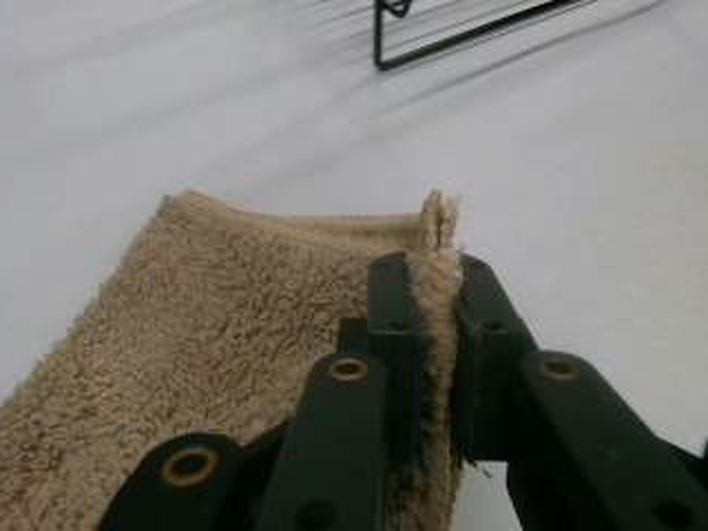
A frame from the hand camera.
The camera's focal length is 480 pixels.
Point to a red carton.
Not in the image.
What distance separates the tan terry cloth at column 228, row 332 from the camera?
14.9 centimeters.
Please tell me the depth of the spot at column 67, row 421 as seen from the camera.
13.4 centimeters.
